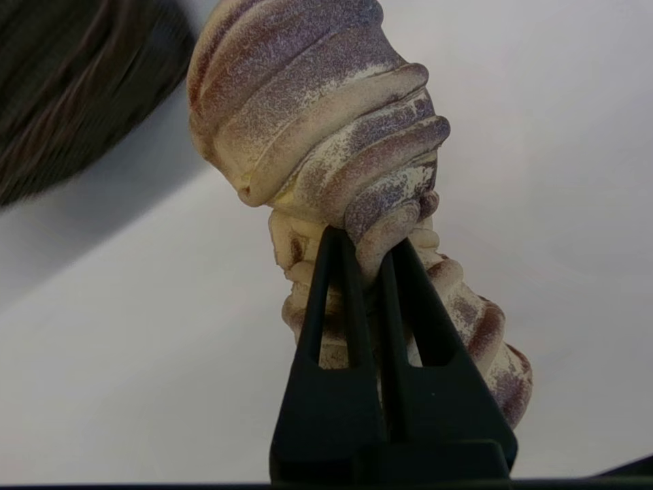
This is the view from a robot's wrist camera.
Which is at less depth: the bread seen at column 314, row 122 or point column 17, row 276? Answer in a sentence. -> Of the bread seen at column 314, row 122 and point column 17, row 276, the lower depth value goes to the bread seen at column 314, row 122.
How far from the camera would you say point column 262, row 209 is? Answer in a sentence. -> The estimated depth of point column 262, row 209 from the camera is 26.0 cm.
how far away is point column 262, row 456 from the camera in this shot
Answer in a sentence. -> In this image, the depth of point column 262, row 456 is roughly 28.3 cm.
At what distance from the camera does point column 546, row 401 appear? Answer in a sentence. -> The camera is separated from point column 546, row 401 by 24.3 cm.
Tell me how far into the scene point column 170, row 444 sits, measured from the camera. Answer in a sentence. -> Seen from the camera, point column 170, row 444 lies at a depth of 29.6 cm.
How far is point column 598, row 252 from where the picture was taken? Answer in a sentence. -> The distance between the lens and point column 598, row 252 is 22.7 cm.
